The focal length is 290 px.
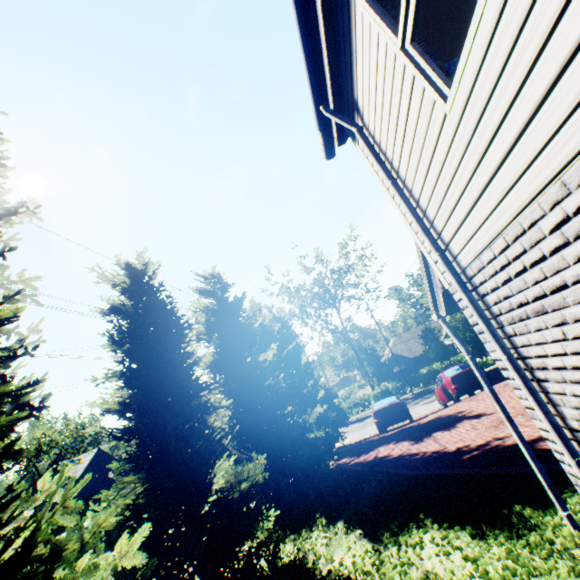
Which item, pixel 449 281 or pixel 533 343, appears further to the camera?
pixel 449 281

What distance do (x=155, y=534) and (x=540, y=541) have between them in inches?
260

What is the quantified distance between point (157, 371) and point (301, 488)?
684 centimetres

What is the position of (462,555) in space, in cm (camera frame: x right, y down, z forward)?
(259, 399, 436)

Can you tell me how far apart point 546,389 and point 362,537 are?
5.66 meters

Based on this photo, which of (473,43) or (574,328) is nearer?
(473,43)

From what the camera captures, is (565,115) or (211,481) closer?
(565,115)

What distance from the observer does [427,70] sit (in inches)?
95.0

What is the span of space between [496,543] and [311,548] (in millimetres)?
4395

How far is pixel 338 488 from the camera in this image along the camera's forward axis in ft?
25.9

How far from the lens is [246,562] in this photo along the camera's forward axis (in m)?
6.29

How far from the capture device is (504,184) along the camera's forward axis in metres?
2.12

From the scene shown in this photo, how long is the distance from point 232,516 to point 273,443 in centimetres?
474

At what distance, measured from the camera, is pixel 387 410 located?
49.1 feet

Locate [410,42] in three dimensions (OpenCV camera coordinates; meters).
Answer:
(1.03, -2.12, 2.47)

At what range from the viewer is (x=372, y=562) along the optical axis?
5.41 m

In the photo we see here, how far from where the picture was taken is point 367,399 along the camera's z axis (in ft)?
122

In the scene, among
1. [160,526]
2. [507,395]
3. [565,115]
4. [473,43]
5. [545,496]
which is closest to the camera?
[565,115]

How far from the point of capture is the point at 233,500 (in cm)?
721

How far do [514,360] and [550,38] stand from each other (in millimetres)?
2736

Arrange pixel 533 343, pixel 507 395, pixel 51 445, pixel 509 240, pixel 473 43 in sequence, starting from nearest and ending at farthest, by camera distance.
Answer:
pixel 473 43 → pixel 509 240 → pixel 533 343 → pixel 507 395 → pixel 51 445

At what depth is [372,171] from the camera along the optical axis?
463 cm

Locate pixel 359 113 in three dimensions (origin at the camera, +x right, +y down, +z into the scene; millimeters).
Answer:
(986, -2507, 4125)
